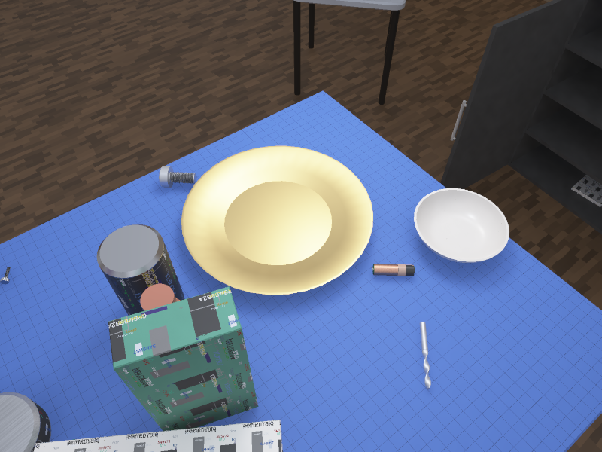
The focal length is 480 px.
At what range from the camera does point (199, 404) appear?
1.472 ft

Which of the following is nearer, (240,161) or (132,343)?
(132,343)

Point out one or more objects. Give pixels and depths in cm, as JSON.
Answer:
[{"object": "plate", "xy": [277, 220], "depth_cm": 65.6}, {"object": "bowl", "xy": [461, 225], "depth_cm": 65.1}, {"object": "can", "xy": [136, 264], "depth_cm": 47.0}, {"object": "bolt", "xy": [174, 177], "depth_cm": 68.4}]

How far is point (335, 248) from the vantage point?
0.620 meters

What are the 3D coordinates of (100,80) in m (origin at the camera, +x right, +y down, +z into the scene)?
(-0.934, -0.674, 2.246)

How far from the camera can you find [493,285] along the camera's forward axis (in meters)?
0.598

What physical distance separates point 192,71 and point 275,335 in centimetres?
200.1

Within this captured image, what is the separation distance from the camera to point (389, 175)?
2.339 ft

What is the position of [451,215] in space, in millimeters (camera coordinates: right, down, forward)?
(206, -14, 660)

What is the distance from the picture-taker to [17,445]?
45.0 cm

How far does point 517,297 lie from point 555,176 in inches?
58.28

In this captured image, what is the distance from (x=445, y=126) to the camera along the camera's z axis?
205.2 cm

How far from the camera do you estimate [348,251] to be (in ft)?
1.994

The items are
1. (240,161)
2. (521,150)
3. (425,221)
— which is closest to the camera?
(425,221)

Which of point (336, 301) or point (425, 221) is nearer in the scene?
point (336, 301)

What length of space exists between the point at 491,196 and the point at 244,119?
1.052 meters

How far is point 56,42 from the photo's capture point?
2.443 m

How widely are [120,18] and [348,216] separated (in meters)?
2.454
